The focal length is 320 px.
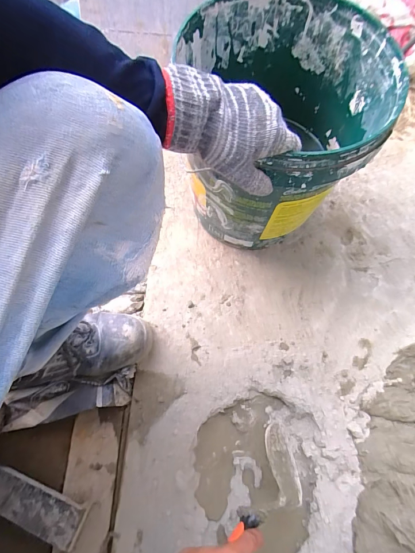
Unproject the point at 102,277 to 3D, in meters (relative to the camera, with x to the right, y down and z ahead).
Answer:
(-0.078, 0.000, 0.237)

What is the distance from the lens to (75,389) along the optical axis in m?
0.55

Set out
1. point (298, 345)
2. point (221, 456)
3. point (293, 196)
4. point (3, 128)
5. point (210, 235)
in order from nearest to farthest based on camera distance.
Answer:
point (3, 128)
point (293, 196)
point (221, 456)
point (298, 345)
point (210, 235)

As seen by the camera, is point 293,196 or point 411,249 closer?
point 293,196

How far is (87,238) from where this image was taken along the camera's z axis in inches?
8.40

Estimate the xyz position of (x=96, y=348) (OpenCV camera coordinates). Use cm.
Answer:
(-18.9, 12.2, 54.3)

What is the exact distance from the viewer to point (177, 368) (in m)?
0.59

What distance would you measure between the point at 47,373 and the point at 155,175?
40.5 centimetres

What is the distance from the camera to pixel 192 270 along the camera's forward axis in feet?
2.14

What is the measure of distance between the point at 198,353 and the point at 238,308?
0.12 metres

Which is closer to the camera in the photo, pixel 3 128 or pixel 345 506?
pixel 3 128

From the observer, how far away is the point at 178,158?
2.355 feet

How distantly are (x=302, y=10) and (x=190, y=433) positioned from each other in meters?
0.67

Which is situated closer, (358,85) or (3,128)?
(3,128)

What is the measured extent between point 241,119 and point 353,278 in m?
0.45

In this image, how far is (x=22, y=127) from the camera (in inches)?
6.96

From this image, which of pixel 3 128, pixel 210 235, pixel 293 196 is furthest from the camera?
pixel 210 235

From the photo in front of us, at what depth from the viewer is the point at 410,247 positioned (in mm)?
678

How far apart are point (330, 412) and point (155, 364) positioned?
0.31m

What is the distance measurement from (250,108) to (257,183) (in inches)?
3.05

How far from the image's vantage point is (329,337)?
610mm

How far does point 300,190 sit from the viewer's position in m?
0.44

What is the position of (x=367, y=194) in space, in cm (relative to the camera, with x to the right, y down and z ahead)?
(35.5, -18.4, 72.0)
